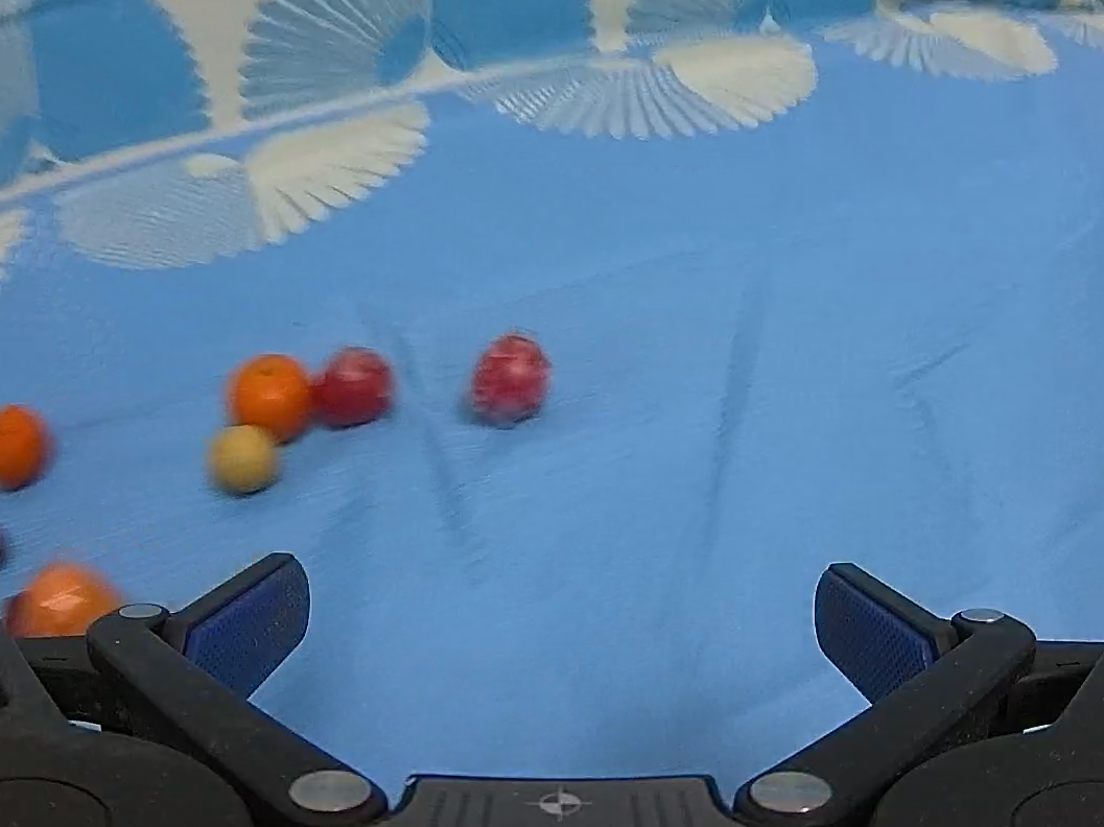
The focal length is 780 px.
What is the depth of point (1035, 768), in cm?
5.4
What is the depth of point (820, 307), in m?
0.328
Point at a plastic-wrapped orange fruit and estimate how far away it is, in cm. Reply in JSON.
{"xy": [269, 391], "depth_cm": 28.7}
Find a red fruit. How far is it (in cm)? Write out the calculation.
Location: (514, 372)
Edge pixels: (496, 423), (525, 336)
Apparent span = sqrt((525 - 496)^2 + (423 - 336)^2) = 92 px
Real span ≈ 3.3 cm
Distance = focal length * real span / apparent span = 780 * 3.3 / 92 = 28.0 cm
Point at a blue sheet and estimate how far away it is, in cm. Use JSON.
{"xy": [1053, 344], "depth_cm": 29.7}
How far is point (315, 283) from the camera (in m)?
0.372
